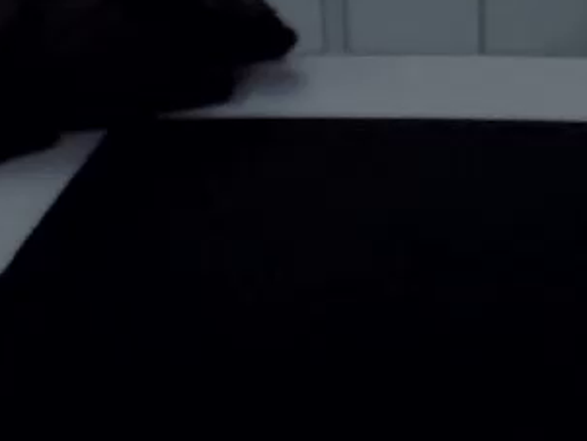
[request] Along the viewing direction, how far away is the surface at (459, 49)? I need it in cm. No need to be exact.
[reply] 355
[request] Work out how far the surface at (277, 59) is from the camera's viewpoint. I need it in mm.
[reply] 1123
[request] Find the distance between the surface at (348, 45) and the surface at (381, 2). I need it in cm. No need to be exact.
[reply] 19
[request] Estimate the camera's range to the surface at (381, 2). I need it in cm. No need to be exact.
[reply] 350
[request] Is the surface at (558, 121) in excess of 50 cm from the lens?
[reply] yep
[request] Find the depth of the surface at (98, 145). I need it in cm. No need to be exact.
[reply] 85
